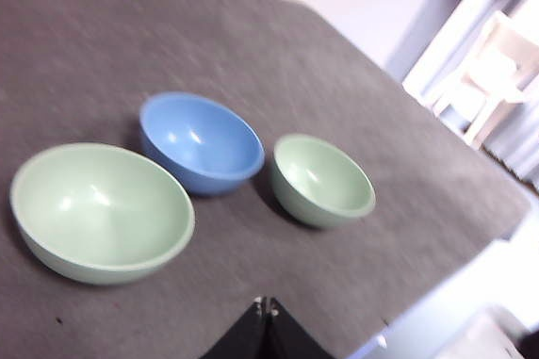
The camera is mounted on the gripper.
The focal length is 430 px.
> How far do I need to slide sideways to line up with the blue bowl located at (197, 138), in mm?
84 to the left
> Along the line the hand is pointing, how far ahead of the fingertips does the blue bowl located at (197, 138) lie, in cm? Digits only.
41.4
